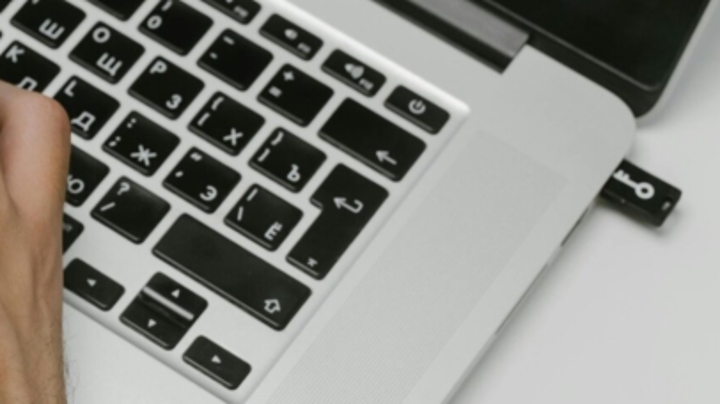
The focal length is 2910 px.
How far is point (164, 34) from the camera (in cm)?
74.5
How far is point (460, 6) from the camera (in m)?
0.76
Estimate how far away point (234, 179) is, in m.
0.72
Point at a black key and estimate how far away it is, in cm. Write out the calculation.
Pixel: (233, 271)
Edge pixels: (165, 231), (297, 310)
Size in pixels = √((297 - 165)² + (310 - 231)²) = 154 px
Physical size ≈ 3.7 cm
Depth = focal length × physical size / size in pixels = 2910 × 3.7 / 154 = 69.9 cm
